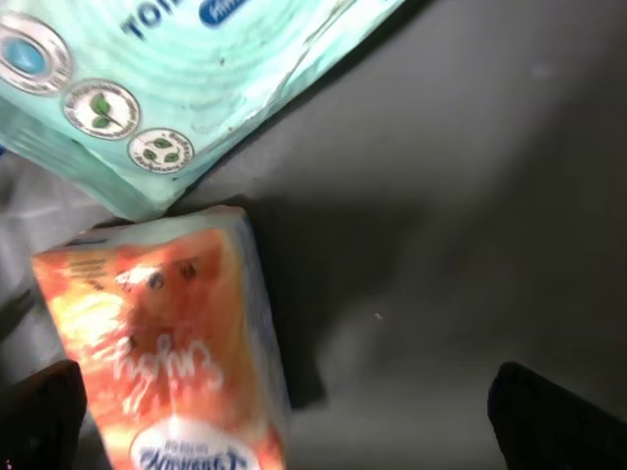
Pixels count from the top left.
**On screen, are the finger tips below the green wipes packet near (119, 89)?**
Yes

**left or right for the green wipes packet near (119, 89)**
Left

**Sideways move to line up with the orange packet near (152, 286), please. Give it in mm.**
29 mm to the left

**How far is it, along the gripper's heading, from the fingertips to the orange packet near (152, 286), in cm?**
1.2 cm

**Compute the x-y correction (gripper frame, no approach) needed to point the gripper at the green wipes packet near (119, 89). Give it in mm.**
30 mm to the left, 62 mm up

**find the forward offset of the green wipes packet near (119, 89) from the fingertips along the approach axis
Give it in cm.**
1.4 cm

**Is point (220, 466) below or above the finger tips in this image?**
Below

